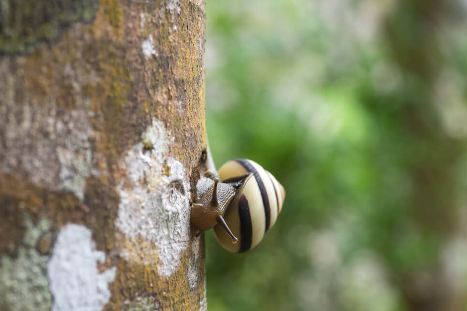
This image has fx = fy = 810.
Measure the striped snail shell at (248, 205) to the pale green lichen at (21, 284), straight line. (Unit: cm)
8.3 cm or so.
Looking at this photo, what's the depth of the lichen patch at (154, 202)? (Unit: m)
Looks like 0.181 m.
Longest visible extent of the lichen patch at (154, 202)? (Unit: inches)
Approximately 1.4 in.
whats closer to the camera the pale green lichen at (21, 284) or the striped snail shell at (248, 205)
The nearer one is the pale green lichen.
